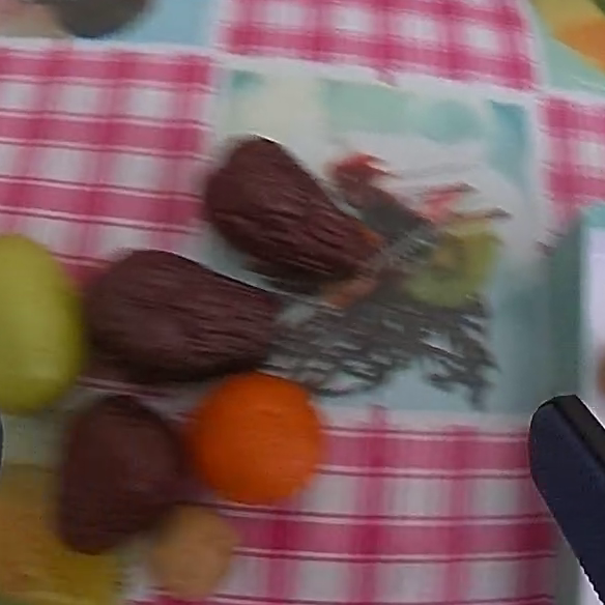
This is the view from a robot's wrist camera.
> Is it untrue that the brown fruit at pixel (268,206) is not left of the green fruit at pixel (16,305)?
no
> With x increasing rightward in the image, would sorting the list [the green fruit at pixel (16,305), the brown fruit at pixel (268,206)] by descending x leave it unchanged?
no
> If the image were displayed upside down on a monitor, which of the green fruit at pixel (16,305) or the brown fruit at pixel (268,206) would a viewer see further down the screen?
the brown fruit
